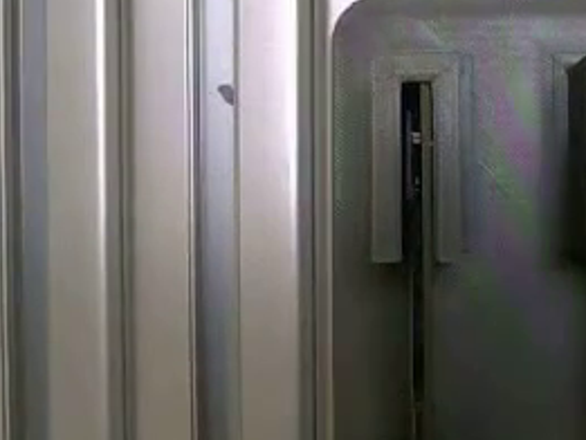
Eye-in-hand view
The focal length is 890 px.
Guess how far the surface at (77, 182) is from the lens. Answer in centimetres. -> 19 cm
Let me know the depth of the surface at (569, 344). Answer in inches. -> 6 in
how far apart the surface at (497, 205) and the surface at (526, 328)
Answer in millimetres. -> 24 mm
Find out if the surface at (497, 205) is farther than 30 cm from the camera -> no
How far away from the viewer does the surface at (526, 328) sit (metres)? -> 0.16 m
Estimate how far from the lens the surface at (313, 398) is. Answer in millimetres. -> 179 mm
